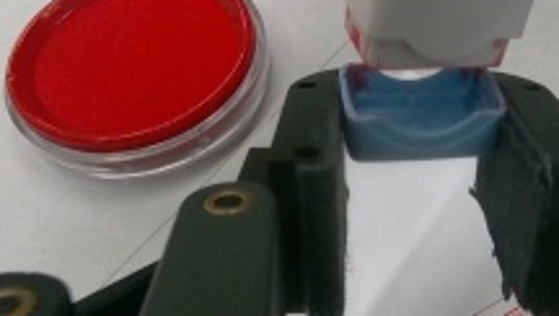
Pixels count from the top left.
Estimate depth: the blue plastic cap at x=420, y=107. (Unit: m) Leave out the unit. 0.081
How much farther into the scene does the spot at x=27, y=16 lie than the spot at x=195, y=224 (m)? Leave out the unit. 0.149
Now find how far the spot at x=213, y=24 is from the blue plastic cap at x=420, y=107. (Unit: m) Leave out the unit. 0.121
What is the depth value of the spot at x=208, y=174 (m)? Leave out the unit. 0.173
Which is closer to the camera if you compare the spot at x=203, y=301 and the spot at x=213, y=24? spot at x=203, y=301
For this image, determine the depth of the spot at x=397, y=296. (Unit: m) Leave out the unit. 0.140
